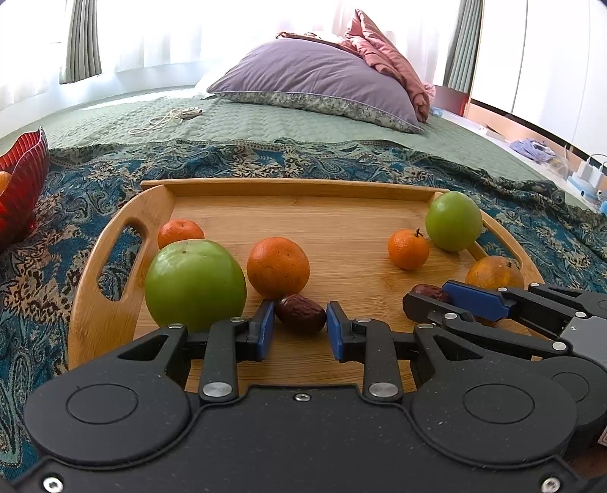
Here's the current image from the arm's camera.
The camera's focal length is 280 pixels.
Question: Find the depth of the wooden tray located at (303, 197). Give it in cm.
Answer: 29.5 centimeters

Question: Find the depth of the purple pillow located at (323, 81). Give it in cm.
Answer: 73.3 centimeters

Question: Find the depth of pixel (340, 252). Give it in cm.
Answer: 23.0 centimeters

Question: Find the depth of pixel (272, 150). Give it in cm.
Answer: 40.8 centimeters

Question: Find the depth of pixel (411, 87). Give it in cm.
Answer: 80.3 centimeters

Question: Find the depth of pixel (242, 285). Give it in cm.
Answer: 14.4 centimeters

